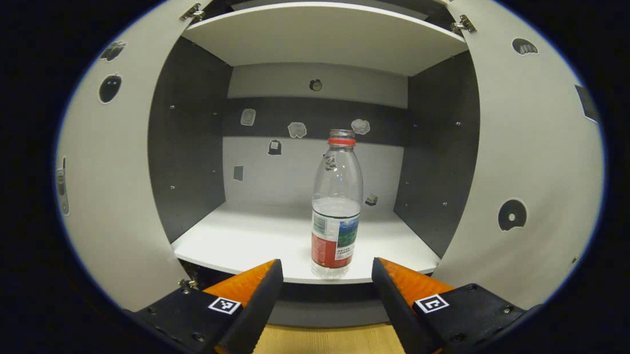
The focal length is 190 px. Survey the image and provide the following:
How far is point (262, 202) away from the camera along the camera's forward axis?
1.649 ft

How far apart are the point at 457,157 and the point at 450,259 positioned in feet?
0.62

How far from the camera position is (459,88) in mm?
204

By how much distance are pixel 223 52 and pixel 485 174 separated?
575 mm

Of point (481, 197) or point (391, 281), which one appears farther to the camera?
point (481, 197)

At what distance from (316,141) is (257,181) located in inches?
7.99

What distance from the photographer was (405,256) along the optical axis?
10.94 inches

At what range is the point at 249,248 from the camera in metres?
0.29

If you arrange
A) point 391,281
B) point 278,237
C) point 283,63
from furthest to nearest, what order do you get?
point 283,63 → point 278,237 → point 391,281

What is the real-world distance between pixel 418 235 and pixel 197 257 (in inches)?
17.49

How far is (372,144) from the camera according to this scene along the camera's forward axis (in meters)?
0.45

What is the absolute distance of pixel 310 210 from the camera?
1.610 feet

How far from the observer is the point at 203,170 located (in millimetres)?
373

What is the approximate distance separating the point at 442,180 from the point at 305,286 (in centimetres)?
43.1

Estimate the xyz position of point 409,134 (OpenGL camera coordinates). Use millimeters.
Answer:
(242, 125, -416)

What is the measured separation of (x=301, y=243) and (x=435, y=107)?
1.352 ft

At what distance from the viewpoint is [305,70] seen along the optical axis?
0.41 metres

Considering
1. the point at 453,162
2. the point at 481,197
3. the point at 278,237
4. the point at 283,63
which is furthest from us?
the point at 283,63

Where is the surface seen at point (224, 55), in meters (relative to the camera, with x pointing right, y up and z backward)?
(-0.234, 0.339, -0.317)

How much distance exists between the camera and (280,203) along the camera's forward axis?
0.50m

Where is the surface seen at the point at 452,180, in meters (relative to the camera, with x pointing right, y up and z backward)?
(0.232, -0.008, -0.249)

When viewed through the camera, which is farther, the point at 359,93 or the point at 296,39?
the point at 359,93

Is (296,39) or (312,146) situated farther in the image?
(312,146)
